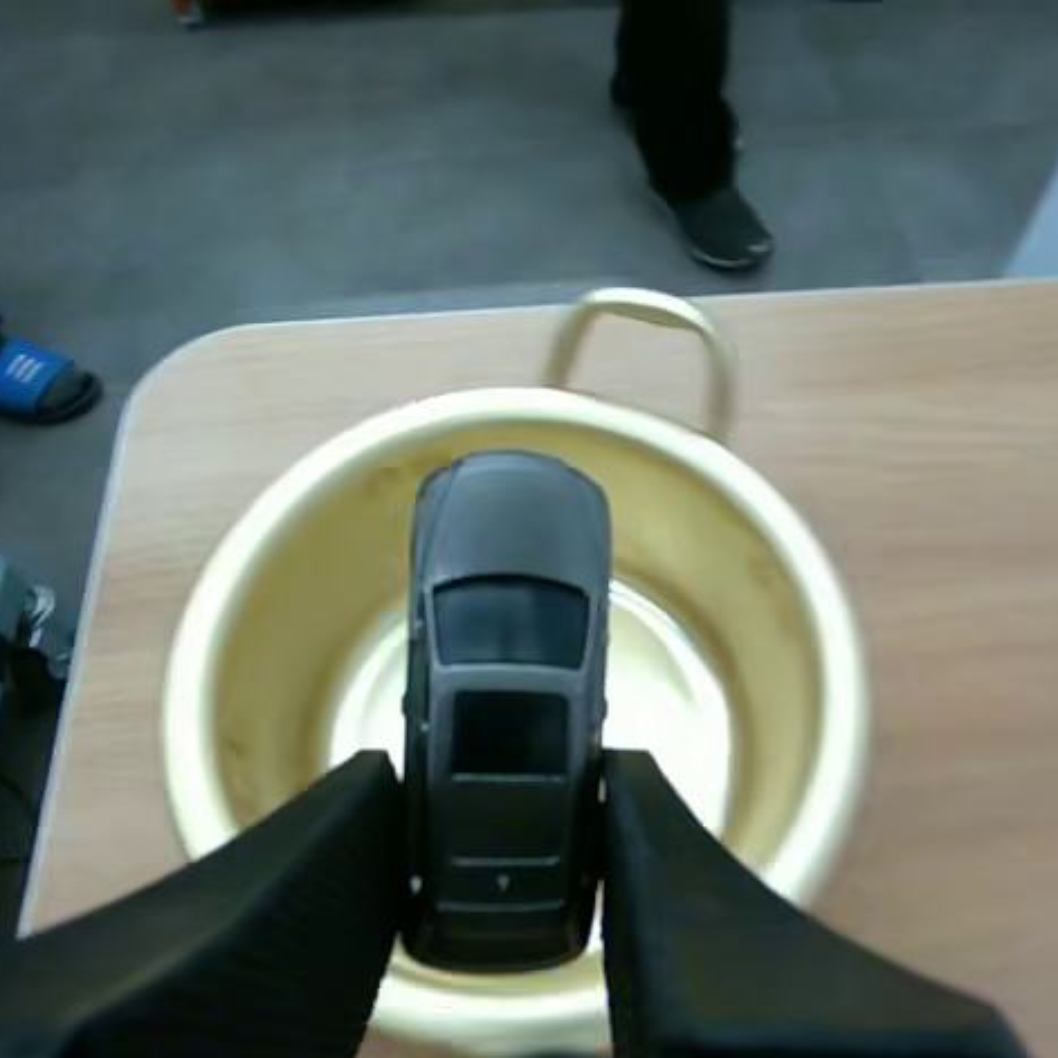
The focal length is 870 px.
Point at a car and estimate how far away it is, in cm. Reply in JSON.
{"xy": [506, 675], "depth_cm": 10.3}
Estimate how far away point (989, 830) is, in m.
0.258
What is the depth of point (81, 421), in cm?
126.4
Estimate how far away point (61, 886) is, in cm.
24.7
